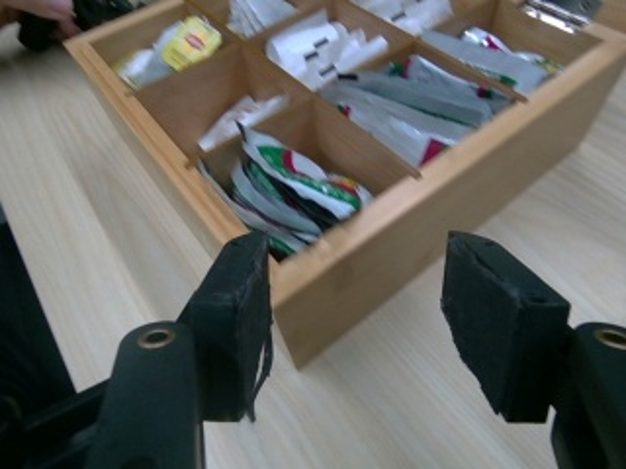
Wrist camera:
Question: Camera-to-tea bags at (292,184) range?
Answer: 0.170 meters

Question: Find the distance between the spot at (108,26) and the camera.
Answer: 0.265 meters

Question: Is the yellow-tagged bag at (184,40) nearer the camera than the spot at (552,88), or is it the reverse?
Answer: the spot at (552,88)

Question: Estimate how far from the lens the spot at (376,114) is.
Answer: 0.205 meters

